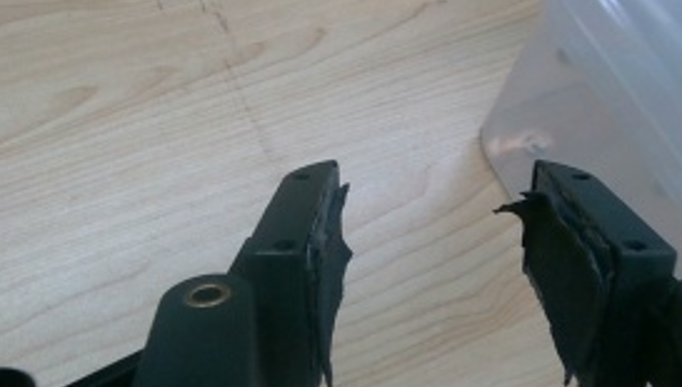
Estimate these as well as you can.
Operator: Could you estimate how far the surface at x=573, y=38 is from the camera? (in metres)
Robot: 0.180
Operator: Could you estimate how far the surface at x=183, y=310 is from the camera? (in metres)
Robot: 0.073
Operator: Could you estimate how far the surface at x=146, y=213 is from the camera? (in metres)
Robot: 0.241
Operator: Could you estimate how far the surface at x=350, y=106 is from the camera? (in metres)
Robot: 0.276
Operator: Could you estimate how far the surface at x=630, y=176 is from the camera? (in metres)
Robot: 0.181
